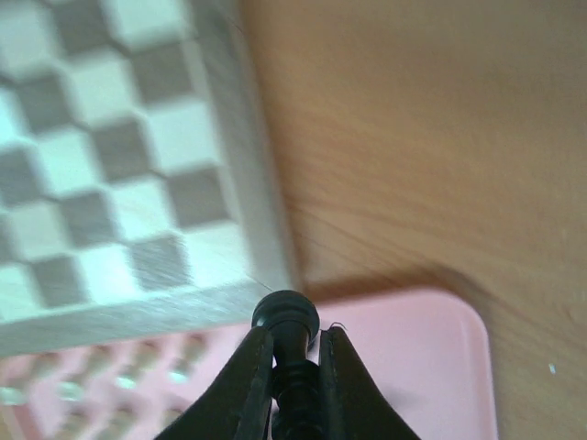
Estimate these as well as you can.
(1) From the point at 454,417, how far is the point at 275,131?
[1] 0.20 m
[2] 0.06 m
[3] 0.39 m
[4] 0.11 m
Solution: [1] 0.20 m
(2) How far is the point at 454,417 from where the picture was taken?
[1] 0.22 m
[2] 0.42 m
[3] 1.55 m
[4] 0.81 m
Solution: [1] 0.22 m
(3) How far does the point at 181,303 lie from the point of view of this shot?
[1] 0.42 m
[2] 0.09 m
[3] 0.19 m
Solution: [3] 0.19 m
